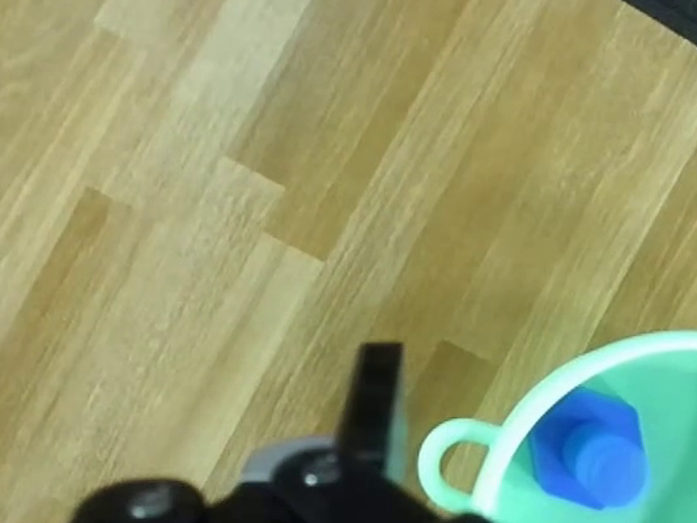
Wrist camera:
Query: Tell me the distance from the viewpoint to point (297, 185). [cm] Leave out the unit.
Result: 39.0
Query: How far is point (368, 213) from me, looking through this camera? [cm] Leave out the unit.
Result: 38.9
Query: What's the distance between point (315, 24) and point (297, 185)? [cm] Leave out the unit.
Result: 6.4
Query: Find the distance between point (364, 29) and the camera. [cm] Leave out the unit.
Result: 38.6
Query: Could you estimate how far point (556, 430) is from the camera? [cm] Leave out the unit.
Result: 35.5
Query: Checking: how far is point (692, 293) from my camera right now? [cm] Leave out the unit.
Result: 38.3
